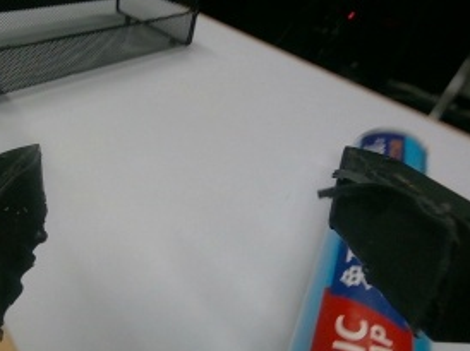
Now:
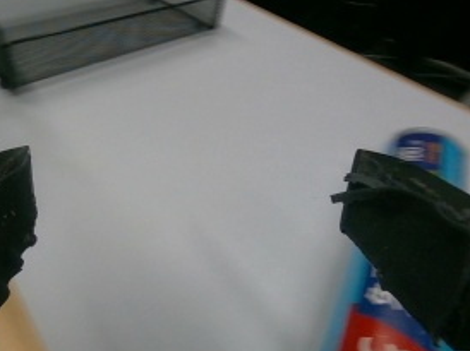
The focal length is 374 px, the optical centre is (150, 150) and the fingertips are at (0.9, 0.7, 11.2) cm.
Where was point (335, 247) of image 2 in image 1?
[308, 244]
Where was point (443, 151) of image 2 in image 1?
[405, 150]
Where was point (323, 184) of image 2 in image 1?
[296, 185]
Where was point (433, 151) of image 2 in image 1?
[394, 150]
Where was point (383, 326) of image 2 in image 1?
[355, 304]
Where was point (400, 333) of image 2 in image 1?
[371, 309]
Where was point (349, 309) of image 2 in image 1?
[323, 292]
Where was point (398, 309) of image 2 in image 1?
[373, 291]
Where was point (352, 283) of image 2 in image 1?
[326, 271]
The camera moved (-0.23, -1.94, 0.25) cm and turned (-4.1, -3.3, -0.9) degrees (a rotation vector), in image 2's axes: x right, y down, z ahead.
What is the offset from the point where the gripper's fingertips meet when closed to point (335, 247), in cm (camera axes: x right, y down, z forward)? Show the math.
Match in image 1: (308, 244)
Lens distortion: small
Without the rotation = (308, 244) rotated by (4.1, 3.3, 0.9) degrees = (330, 221)
Disparity in y = 221 - 247 = -26 px
Pixels from centre = 221 - 150 = 71 px
Depth = (focal length * move down - pixels from centre * move ahead) / disparity = (374 * (-1.94) - 71 * 0.25) / (-26) = (-725.56 - 17.75) / (-26) = -743.31 / (-26) = 28.6 cm
Right of the camera ≈ 14.3 cm
Down from the camera ≈ 7.5 cm
From the fingertips = (right, down, depth) - fingertips = (14.3, 7.5, 28.6) - (0.9, 0.7, 11.2) = (13.4, 6.8, 17.4) cm
Between the fingers? no
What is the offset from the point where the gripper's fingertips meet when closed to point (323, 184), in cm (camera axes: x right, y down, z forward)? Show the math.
Match in image 1: (296, 185)
Lens distortion: small
Without the rotation = (296, 185) rotated by (4.1, 3.3, 0.9) degrees = (320, 161)
Disparity in y = 161 - 184 = -23 px
Pixels from centre = 161 - 150 = 11 px
Depth = (focal length * move down - pixels from centre * move ahead) / disparity = (374 * (-1.94) - 11 * 0.25) / (-23) = (-725.56 - 2.75) / (-23) = -728.31 / (-23) = 31.7 cm
Right of the camera = (x - centre x) * depth / focal length = (323 - 150) * 31.7 / 374 = 14.7 cm
Down from the camera = (y - centre y) * depth / focal length = (184 - 150) * 31.7 / 374 = 2.9 cm
From the fingertips = (right, down, depth) - fingertips = (14.7, 2.9, 31.7) - (0.9, 0.7, 11.2) = (13.8, 2.2, 20.5) cm
Between the fingers? no
